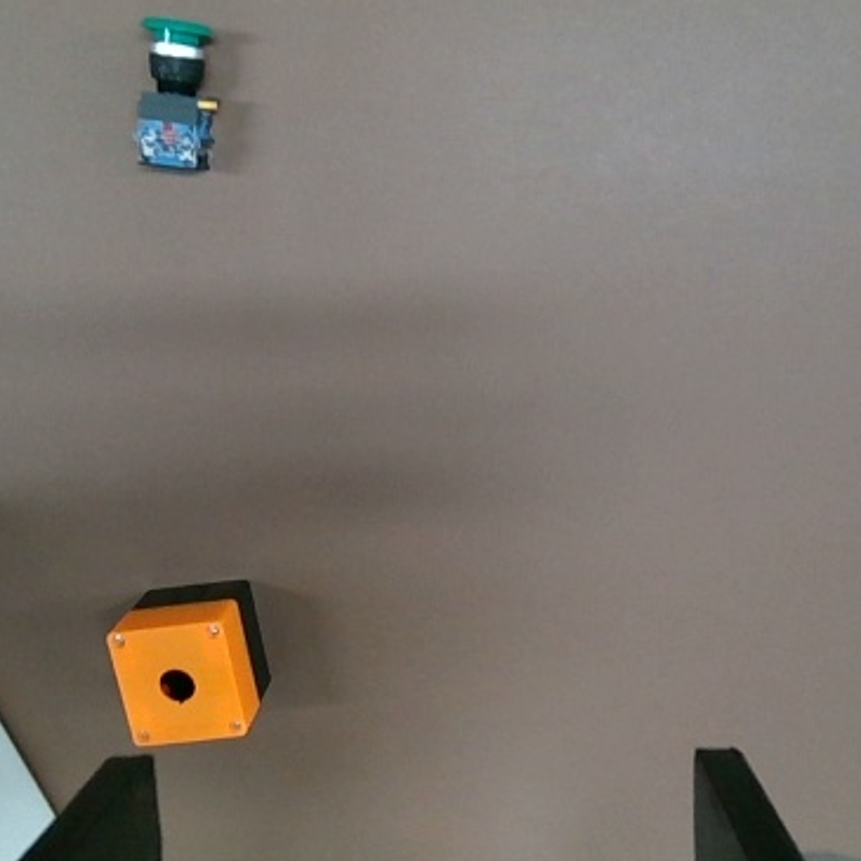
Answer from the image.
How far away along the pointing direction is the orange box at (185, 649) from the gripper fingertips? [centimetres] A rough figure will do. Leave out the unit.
38
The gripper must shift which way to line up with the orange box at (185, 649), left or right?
left
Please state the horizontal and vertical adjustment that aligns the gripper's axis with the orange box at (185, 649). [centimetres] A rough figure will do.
left: 17, then down: 11
